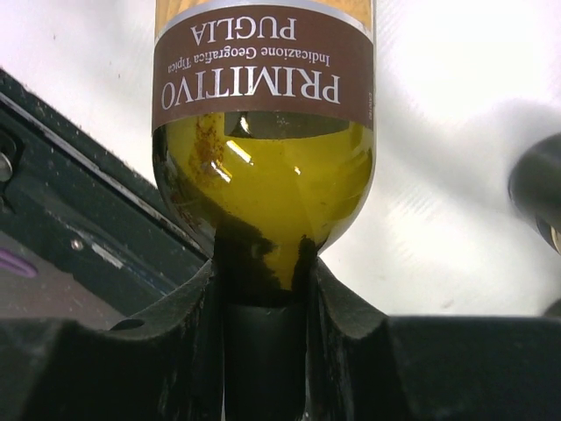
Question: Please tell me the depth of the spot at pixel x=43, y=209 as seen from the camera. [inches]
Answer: 13.4 in.

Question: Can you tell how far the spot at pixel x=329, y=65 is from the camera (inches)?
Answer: 3.5 in.

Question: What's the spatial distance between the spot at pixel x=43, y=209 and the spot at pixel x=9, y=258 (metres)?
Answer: 0.091 m.

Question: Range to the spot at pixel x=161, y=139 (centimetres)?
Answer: 9.9 cm.

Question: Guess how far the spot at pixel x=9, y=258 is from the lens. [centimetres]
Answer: 37.6 cm.

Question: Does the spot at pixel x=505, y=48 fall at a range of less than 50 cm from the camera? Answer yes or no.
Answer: Yes.

